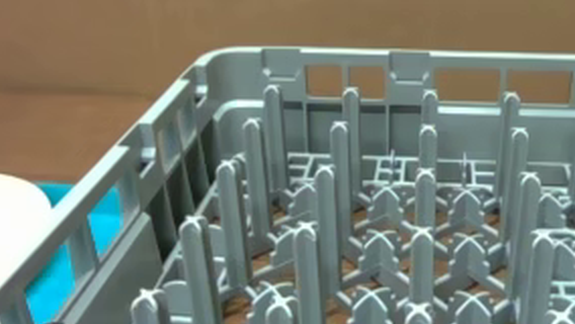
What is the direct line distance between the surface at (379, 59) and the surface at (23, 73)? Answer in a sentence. The surface at (379, 59) and the surface at (23, 73) sit about 40.8cm from each other.
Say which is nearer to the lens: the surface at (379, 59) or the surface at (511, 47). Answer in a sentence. Looking at the surface at (379, 59) and the surface at (511, 47), the camera sits closer to the surface at (379, 59).
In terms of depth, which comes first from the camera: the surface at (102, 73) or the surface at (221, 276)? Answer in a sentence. Comparing the surface at (102, 73) and the surface at (221, 276), the smaller distance from the camera belongs to the surface at (221, 276).
